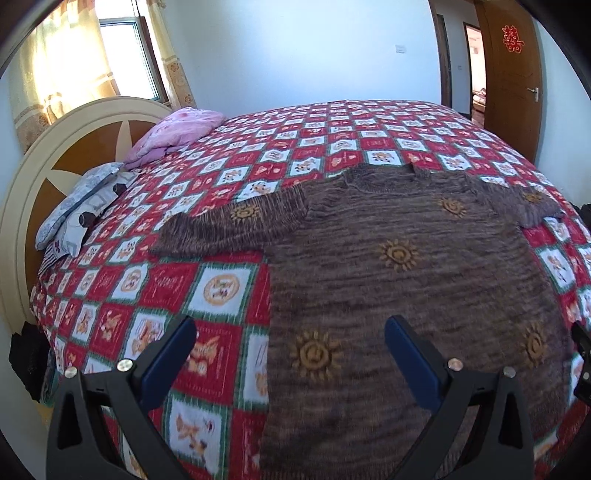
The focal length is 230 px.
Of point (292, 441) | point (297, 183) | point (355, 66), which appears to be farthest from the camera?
point (355, 66)

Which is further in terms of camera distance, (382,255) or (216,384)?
(382,255)

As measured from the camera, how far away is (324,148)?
0.567 meters

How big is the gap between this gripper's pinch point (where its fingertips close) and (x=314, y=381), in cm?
10.3

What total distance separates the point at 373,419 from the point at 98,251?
2.169 feet

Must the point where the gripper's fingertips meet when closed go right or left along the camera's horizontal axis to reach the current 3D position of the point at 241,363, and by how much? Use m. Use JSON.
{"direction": "left", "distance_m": 0.050}

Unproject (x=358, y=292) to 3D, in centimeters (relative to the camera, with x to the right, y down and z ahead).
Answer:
(7.5, 4.5, 23.5)

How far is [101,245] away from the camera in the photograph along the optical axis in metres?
0.459

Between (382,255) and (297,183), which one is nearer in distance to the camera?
(382,255)

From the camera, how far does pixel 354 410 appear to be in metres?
0.157

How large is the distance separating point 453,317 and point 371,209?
0.199 metres

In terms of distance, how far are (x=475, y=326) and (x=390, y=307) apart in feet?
0.341

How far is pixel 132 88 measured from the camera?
3.294ft

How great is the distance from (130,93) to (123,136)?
0.448 meters

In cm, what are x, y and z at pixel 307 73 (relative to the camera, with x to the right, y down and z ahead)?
(17.7, -168.7, 164.2)

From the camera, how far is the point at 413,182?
0.353 meters

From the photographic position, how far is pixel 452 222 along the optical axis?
27.0cm

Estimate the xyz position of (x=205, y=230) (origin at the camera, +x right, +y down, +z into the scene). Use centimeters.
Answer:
(-14.0, -3.5, 35.9)

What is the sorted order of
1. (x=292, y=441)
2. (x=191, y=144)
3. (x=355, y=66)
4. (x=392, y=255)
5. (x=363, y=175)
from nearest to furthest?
(x=292, y=441) < (x=392, y=255) < (x=363, y=175) < (x=191, y=144) < (x=355, y=66)

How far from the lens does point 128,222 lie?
1.638 feet

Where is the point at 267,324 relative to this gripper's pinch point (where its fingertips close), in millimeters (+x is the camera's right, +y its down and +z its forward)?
(-23, 45, 108)

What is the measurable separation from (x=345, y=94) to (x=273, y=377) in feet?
7.614

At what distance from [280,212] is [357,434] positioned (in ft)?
1.110

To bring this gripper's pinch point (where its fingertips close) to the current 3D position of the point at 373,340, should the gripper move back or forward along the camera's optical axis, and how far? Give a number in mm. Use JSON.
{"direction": "forward", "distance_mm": 65}

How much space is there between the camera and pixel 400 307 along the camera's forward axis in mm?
210

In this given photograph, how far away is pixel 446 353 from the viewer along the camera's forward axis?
164 mm

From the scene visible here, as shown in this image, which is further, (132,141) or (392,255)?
(132,141)
